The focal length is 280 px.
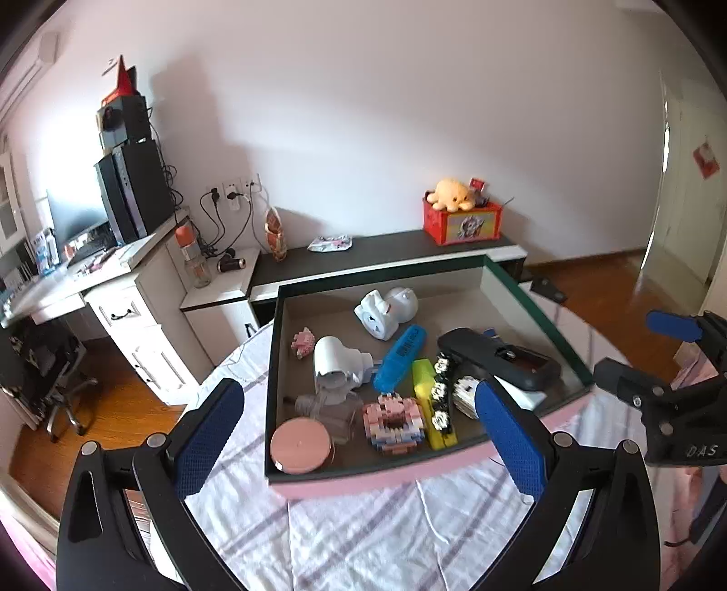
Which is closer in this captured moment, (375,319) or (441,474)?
(441,474)

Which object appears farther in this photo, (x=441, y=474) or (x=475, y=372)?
(x=475, y=372)

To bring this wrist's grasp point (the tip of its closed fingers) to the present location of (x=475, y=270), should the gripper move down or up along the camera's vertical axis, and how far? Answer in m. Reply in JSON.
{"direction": "up", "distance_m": 0.075}

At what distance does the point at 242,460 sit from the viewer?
8.30 inches

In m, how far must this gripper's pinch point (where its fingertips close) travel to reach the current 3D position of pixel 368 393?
0.139

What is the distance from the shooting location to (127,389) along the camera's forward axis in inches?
43.71

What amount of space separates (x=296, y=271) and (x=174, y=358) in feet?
1.990

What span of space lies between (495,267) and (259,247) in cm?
114.0

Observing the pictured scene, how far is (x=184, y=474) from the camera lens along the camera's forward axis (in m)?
0.060

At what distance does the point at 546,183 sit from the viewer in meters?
1.263

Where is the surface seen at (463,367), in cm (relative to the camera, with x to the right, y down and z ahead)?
(10.2, 6.5, 24.9)

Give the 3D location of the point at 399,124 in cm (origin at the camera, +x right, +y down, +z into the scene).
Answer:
(18.6, -76.1, 103.8)

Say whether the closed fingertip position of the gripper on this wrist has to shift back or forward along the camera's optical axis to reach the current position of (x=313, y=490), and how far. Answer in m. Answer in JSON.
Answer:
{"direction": "forward", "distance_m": 0.038}

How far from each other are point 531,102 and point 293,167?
1290 millimetres

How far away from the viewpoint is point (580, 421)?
0.630 ft

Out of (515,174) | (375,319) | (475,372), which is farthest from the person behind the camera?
(515,174)

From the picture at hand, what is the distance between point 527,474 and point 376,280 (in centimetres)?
30.1

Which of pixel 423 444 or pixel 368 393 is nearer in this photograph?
pixel 423 444

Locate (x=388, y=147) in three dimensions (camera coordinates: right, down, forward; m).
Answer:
(0.137, -0.662, 1.094)

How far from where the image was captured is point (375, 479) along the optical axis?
0.548 ft

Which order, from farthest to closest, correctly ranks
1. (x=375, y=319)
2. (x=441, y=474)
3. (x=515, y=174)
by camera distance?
(x=515, y=174)
(x=375, y=319)
(x=441, y=474)

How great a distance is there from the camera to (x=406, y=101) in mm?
980

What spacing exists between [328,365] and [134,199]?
99.7cm

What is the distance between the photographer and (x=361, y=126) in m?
1.026

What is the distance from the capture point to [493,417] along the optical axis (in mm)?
90

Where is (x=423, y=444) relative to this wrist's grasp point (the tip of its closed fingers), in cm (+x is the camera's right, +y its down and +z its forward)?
(5.5, 8.5, 7.5)

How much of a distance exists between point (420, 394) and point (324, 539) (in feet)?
0.500
